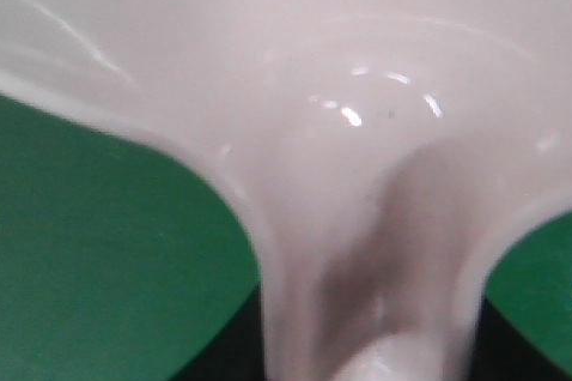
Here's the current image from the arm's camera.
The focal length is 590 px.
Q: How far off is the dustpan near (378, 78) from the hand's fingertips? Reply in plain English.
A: The Euclidean distance from the gripper fingertips to the dustpan near (378, 78) is 46 mm.
